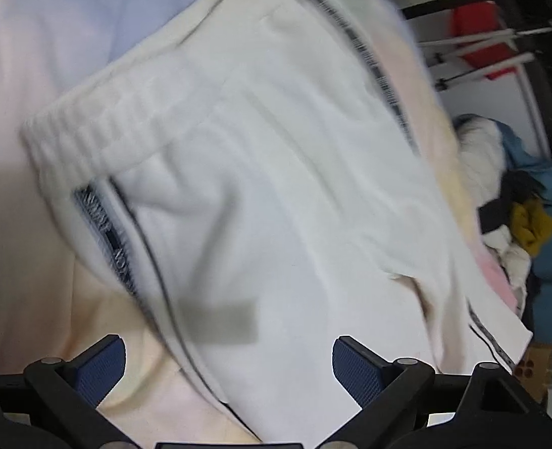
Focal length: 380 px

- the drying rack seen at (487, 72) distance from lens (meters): 1.33
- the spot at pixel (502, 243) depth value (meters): 1.30
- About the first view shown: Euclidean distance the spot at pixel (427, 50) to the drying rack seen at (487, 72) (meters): 0.35
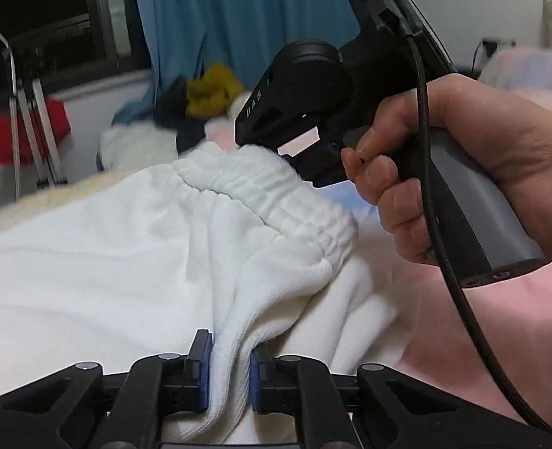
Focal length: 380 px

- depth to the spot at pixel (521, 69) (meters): 0.95
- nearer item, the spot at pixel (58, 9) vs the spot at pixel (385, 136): spot at pixel (385, 136)
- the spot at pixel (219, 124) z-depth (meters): 1.31
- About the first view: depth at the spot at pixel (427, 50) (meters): 1.58
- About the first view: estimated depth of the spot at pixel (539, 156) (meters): 1.56
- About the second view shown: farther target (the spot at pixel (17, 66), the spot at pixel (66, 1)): spot at pixel (66, 1)
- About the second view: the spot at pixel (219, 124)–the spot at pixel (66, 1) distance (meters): 1.21
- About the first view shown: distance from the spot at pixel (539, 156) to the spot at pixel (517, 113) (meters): 0.24
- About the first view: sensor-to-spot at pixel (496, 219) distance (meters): 1.31
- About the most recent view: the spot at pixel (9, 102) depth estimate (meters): 1.20
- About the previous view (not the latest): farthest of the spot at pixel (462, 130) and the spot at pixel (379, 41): spot at pixel (462, 130)
